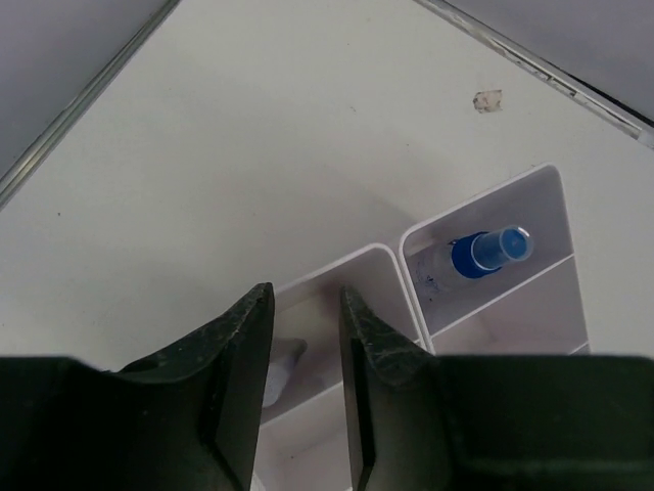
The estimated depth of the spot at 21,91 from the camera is 11.6 in.
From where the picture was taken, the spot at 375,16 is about 14.0 in away.
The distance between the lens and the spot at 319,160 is 12.6 in.
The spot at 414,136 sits 13.2 in from the camera.
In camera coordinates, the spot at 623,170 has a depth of 14.1 in.
